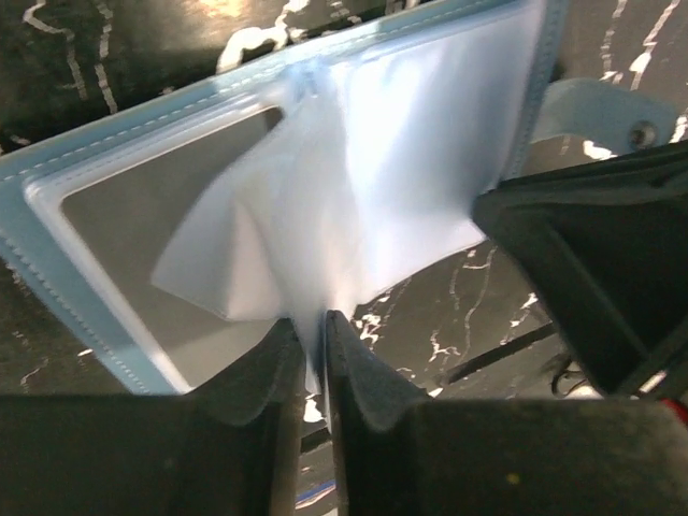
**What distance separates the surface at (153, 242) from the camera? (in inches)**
Measured from the camera, the surface at (153, 242) is 4.9 inches away.

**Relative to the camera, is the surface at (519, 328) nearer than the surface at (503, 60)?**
No.

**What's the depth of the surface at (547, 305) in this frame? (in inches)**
The surface at (547, 305) has a depth from the camera of 6.0 inches.

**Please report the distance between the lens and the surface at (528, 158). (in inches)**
The estimated depth of the surface at (528, 158) from the camera is 7.2 inches.

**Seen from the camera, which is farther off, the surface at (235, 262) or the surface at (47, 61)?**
Given the surface at (235, 262) and the surface at (47, 61), the farther one from the lens is the surface at (235, 262).

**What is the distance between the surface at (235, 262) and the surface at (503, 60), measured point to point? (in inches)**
The surface at (503, 60) lies at a distance from the surface at (235, 262) of about 3.9 inches.

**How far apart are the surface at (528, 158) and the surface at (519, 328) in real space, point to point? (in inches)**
Measured in 3D, the distance from the surface at (528, 158) to the surface at (519, 328) is 5.7 inches.

